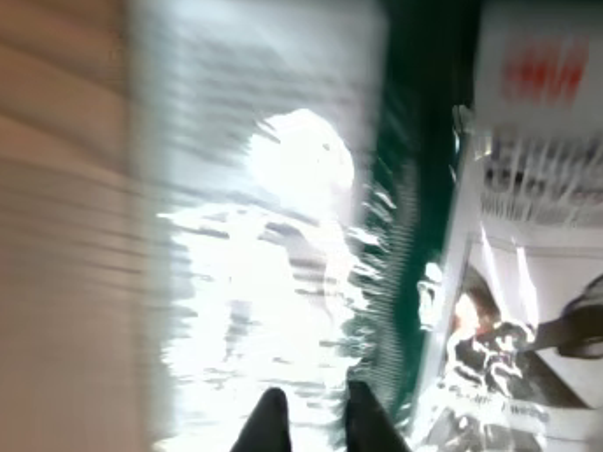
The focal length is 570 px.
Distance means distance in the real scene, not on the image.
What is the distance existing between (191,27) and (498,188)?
2.88 inches

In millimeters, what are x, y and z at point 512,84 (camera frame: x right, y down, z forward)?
(41, -27, 109)

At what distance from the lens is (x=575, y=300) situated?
0.408 ft

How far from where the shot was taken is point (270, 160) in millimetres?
129

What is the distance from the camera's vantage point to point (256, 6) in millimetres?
117

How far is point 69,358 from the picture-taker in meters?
0.17

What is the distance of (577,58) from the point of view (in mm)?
106

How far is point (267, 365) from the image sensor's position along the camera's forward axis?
5.95 inches

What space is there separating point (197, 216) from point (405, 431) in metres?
0.08

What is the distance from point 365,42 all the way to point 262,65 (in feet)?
0.07

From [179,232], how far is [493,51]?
84 millimetres

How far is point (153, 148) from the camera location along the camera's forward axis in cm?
13.8

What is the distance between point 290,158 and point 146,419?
0.10m

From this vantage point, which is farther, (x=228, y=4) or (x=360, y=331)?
(x=360, y=331)

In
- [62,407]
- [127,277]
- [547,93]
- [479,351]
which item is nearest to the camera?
[547,93]

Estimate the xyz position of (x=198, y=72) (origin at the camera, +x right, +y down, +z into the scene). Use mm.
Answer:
(-22, -33, 124)

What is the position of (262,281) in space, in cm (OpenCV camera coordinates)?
(-1.0, 1.4, 14.2)

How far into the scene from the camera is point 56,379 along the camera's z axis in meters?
0.17

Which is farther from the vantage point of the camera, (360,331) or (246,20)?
(360,331)

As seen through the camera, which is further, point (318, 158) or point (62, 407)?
point (62, 407)

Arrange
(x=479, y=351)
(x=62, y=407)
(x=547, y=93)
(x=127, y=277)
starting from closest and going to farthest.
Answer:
(x=547, y=93) < (x=479, y=351) < (x=127, y=277) < (x=62, y=407)

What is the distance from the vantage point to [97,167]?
0.468 ft

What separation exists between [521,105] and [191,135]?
71 millimetres
